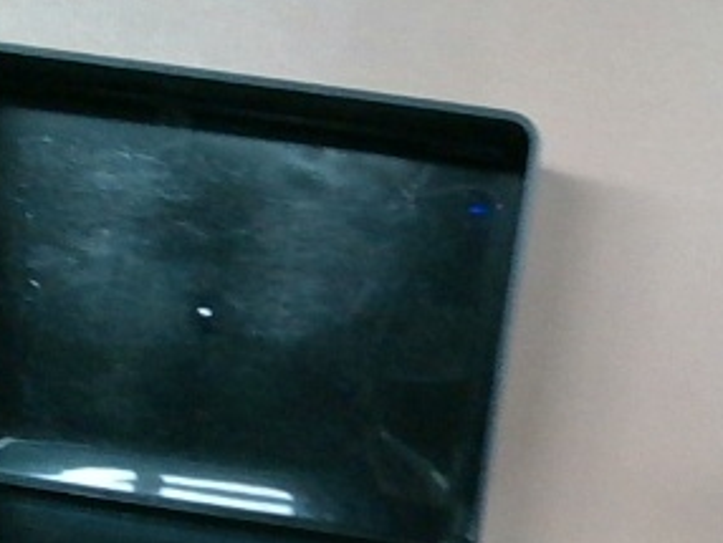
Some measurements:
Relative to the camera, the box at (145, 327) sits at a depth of 21.1 inches.
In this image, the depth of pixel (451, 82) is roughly 20.5 inches.
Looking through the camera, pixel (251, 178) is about 20.5 inches away.
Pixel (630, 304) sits 20.2 inches from the camera.
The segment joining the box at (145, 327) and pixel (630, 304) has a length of 10.2 inches.
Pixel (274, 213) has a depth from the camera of 20.5 inches.
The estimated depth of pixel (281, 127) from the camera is 20.2 inches.
